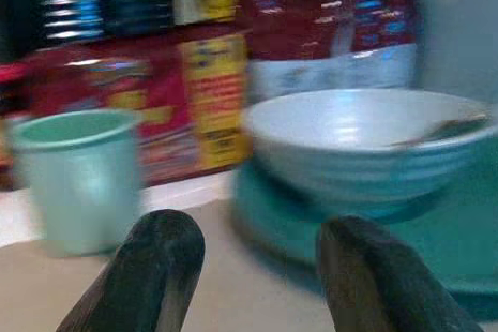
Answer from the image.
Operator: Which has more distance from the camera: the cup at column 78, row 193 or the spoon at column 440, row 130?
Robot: spoon
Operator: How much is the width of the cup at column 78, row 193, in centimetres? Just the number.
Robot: 7.6
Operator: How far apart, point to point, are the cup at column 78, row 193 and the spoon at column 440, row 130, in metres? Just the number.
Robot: 0.251
